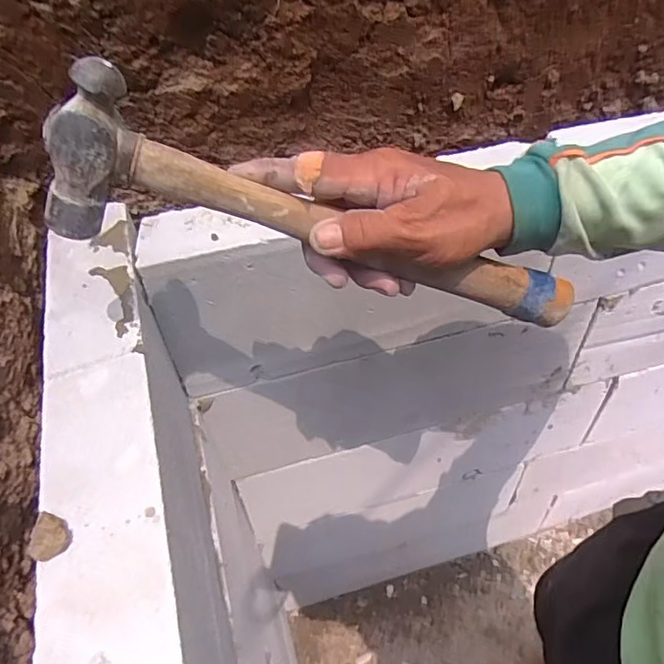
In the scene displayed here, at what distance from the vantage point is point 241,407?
65.7 centimetres

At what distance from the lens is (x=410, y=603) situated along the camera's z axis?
118.5 cm

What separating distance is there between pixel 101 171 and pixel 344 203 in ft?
0.457

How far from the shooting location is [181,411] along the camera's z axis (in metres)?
0.581

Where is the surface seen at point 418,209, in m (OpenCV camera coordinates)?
(0.049, -0.069, 0.313)

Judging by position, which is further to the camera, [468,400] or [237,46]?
[468,400]

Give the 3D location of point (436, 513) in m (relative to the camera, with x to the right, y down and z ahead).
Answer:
(0.193, 0.334, 1.018)

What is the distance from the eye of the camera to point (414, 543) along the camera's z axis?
1.096 m

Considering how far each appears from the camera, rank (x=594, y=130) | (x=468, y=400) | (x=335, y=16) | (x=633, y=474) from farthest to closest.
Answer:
(x=633, y=474), (x=468, y=400), (x=594, y=130), (x=335, y=16)

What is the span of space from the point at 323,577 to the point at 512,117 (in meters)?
0.923

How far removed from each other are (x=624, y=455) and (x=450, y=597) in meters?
0.471

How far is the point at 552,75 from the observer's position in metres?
0.587

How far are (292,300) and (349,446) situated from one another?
306 millimetres

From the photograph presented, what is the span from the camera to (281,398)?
2.195ft

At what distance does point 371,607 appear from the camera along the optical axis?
3.885 ft

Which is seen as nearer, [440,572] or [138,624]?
[138,624]

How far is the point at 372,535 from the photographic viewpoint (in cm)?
102.2

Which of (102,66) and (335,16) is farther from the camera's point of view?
(335,16)

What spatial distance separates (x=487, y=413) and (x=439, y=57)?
490 mm

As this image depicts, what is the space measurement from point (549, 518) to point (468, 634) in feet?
0.989

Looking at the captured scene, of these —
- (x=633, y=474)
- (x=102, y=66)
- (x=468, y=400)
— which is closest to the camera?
(x=102, y=66)

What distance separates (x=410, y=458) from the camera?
2.785 feet

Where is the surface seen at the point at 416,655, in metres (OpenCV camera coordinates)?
(0.172, 0.656, 1.122)
